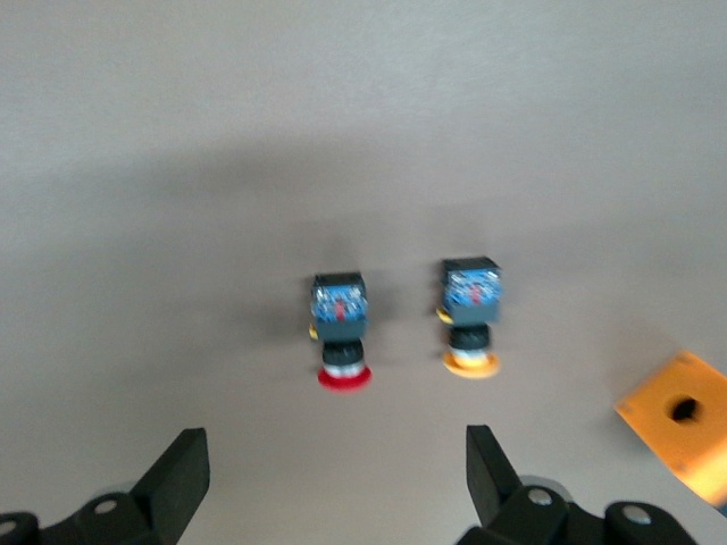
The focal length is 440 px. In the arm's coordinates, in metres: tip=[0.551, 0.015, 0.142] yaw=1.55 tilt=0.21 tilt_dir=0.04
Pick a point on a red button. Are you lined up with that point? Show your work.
Red button: pixel (341, 329)
Where the gripper would land: (344, 305)
Offset right in the picture ≈ -0.003 m
Offset up in the picture ≈ -0.017 m
Picture right, in the arm's axes = (cos(yaw), sin(yaw)) = (cos(1.55), sin(1.55)) = (0.021, 1.000)
Picture up, in the arm's axes = (-sin(yaw), cos(yaw)) = (-1.000, 0.021)
Move = offset right × picture right + offset up × picture up = -0.003 × (0.021, 1.000) + (-0.017) × (-1.000, 0.021) = (0.017, -0.003) m
Goal = tip + move = (0.551, 0.015) + (0.017, -0.003) = (0.568, 0.012) m
Length of the move = √(0.017² + (-0.003)²) = 0.017 m
Lined up (within 0.02 m)? 0.017 < 0.02, so yes
